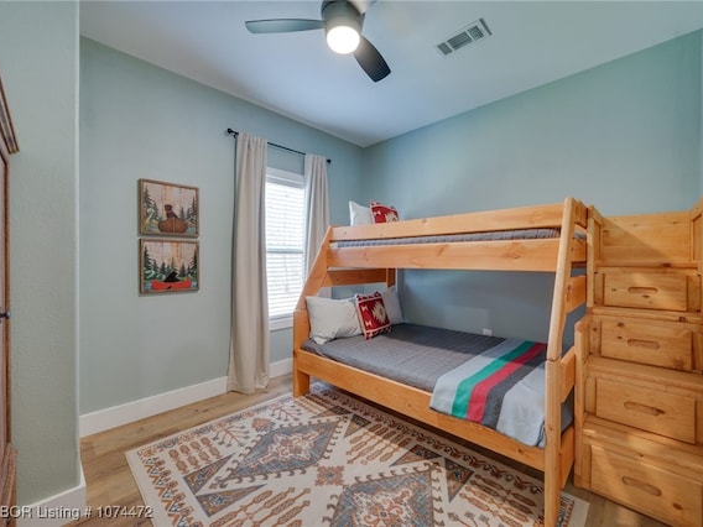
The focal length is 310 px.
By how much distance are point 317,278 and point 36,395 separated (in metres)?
1.91

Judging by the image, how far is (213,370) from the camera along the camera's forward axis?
2.81 metres

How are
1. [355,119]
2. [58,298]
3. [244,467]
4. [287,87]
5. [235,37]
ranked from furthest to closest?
[355,119] → [287,87] → [235,37] → [244,467] → [58,298]

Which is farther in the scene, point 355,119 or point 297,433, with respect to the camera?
point 355,119

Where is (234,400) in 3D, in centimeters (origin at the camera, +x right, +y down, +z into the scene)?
(-100, 117, 271)

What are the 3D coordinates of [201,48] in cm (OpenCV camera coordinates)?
(-107, -154, 227)

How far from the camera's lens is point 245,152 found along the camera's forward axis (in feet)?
9.49

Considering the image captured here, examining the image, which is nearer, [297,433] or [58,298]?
[58,298]

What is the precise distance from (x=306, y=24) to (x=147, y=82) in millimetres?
1481

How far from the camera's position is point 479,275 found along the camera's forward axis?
3010mm

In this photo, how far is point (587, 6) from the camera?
1.83 meters

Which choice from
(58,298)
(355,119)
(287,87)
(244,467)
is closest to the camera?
(58,298)

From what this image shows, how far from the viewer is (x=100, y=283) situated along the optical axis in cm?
226

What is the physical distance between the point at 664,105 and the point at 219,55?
3.17 metres

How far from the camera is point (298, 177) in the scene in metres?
3.41

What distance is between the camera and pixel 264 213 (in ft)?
9.89

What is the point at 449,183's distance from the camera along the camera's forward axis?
3.28 meters

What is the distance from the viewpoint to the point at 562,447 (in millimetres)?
1494

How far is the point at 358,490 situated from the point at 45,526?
4.61 ft

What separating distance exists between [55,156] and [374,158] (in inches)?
126

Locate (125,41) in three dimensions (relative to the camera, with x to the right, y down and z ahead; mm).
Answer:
(-1570, -1548, 2210)

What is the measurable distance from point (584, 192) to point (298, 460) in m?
2.85

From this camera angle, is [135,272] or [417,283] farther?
[417,283]
